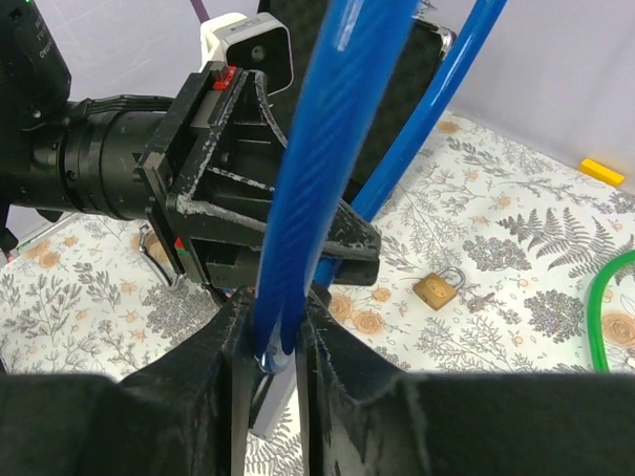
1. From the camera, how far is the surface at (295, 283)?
9.9 cm
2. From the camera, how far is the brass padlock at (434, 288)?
51.6 cm
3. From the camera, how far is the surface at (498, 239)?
56.3 cm
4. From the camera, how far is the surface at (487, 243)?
56.1 cm
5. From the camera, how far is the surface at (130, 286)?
56.1 cm
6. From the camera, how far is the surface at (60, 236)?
62.7 cm
